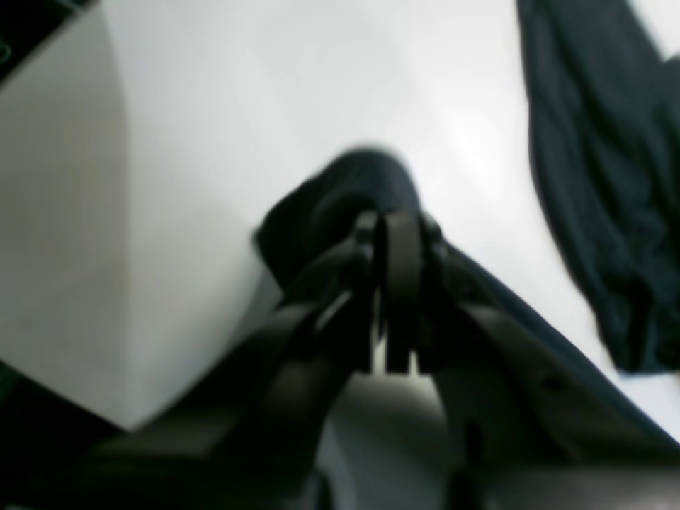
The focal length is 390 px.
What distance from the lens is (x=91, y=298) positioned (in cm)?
22.4

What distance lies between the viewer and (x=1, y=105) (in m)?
0.250

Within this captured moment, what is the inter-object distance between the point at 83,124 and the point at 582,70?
36.2cm

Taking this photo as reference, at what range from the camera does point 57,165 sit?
0.795ft

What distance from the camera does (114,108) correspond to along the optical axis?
25.5 cm

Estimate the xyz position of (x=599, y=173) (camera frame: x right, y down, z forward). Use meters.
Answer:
(0.199, -0.063, 0.273)

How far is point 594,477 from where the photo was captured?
0.037 metres

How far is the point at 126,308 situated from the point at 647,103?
405mm

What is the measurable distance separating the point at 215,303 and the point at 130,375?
5.5 cm

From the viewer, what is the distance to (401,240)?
0.102 meters

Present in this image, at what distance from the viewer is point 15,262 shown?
22.5 centimetres

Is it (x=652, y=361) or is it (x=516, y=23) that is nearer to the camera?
(x=652, y=361)

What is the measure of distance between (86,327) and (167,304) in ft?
0.131

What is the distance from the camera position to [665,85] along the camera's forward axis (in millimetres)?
303

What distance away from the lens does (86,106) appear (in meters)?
0.255

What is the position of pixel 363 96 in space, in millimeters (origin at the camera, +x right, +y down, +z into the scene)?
(17, -113, 275)

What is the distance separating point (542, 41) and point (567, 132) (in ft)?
0.275

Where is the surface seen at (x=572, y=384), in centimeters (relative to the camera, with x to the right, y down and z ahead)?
(3.8, 2.1, 5.9)

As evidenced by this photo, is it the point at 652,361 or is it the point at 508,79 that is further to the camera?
the point at 508,79

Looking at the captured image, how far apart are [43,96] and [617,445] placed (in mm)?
321
